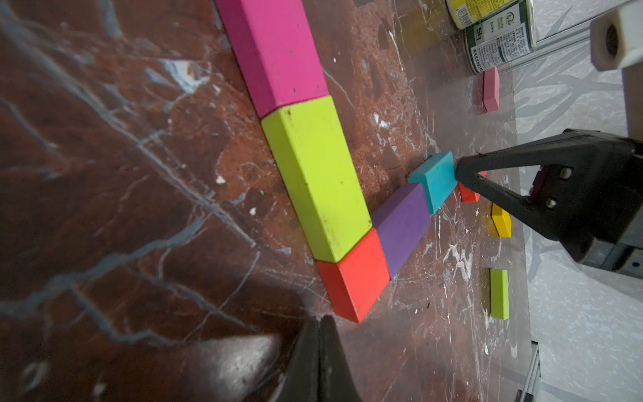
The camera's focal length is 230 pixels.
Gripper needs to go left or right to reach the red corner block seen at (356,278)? Right.
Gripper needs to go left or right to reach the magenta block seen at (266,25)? Left.
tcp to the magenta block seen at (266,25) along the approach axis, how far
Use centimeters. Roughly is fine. 3 cm.
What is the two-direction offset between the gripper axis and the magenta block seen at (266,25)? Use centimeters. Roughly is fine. 2 cm left; 10 cm up.
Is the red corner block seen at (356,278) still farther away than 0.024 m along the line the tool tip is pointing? No.
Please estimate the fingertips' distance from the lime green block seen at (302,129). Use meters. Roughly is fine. 0.08 m.
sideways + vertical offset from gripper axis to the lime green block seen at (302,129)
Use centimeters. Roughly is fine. 1 cm left; 7 cm up.
